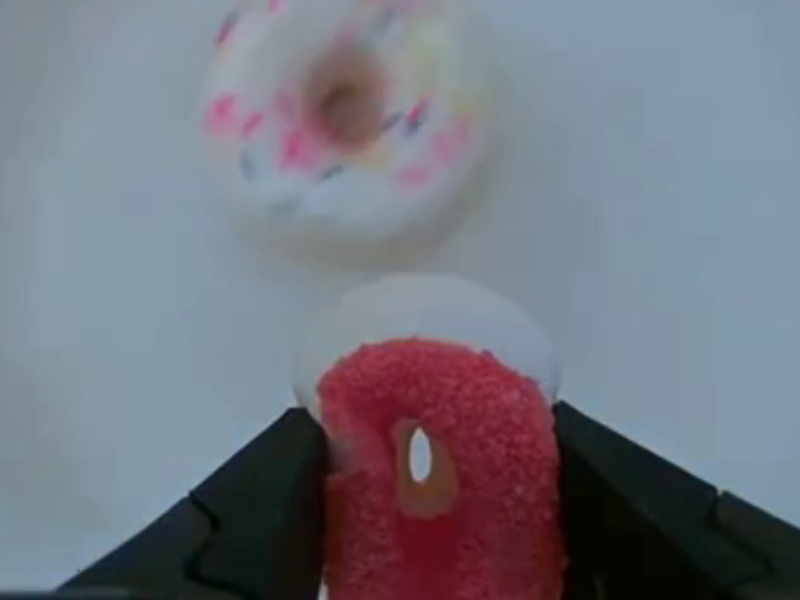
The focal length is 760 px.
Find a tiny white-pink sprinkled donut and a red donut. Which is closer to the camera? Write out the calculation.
Tiny white-pink sprinkled donut: at (346, 116), depth ≈ 12.3 cm
Red donut: at (444, 542), depth ≈ 8.9 cm
Compare the depths: 8.9 < 12.3
Closer to the camera: red donut
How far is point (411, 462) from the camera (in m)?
0.091
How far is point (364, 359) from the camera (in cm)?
9.3
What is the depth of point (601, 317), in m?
0.133
